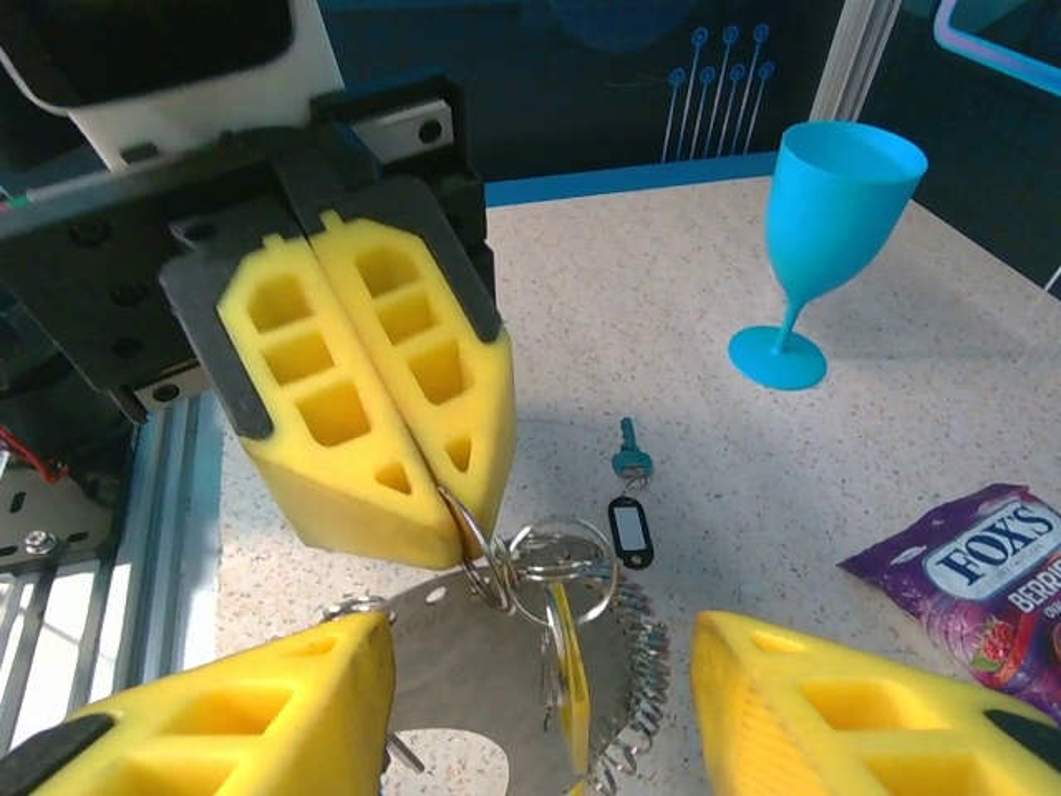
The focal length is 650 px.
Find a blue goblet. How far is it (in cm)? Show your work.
Pixel: (821, 247)
Edge pixels: (745, 375), (867, 127)
Apparent size = sqrt((867 - 745)^2 + (375 - 127)^2) = 276 px
Real size: about 18.3 cm
Depth = focal length * real size / apparent size = 650 * 18.3 / 276 = 43.1 cm
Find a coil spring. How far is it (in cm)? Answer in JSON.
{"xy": [640, 682], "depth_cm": 13.5}
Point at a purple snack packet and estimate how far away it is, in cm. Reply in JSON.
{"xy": [980, 572], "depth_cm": 34.1}
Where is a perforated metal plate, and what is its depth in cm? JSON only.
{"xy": [448, 662], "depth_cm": 12.3}
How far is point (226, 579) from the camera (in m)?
0.35
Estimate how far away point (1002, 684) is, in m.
0.31
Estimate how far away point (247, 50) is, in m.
0.11
